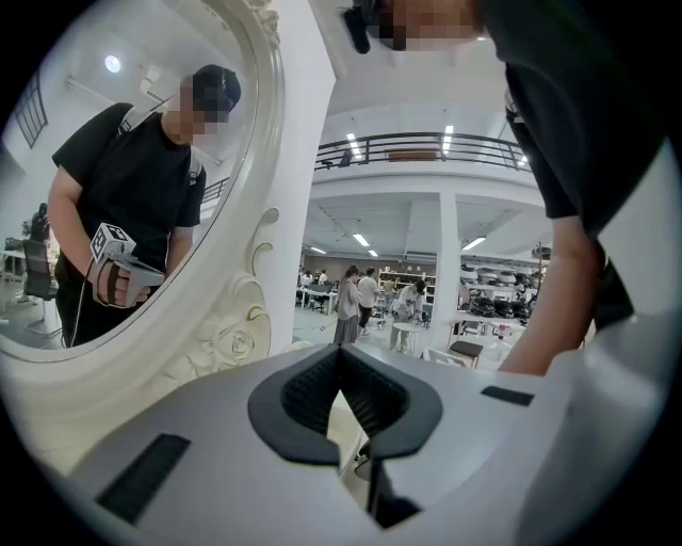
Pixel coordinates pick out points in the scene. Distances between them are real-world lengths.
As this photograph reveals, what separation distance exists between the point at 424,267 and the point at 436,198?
2755 millimetres

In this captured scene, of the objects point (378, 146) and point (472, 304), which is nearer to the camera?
point (472, 304)

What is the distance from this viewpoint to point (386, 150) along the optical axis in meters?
2.28

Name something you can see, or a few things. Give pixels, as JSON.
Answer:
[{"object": "mirror", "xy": [128, 160]}]

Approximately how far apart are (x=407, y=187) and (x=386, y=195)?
0.34 meters

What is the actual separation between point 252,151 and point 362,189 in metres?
2.29

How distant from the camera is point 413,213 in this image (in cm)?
267.4

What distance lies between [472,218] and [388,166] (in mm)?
2045

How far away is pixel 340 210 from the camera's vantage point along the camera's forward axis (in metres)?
3.11

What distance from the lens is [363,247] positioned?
4.58 meters

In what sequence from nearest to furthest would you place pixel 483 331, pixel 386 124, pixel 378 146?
pixel 483 331
pixel 378 146
pixel 386 124

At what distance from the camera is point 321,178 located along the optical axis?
2372mm

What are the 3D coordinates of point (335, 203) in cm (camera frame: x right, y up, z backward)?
(-8.5, 120.2, -272.0)

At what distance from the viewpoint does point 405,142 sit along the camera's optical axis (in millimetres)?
2190

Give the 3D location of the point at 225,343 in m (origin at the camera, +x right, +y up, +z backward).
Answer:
(-0.162, -0.104, -0.187)

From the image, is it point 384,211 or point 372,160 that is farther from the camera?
point 384,211

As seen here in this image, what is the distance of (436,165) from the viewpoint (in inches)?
69.65

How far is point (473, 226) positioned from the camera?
112.67 inches
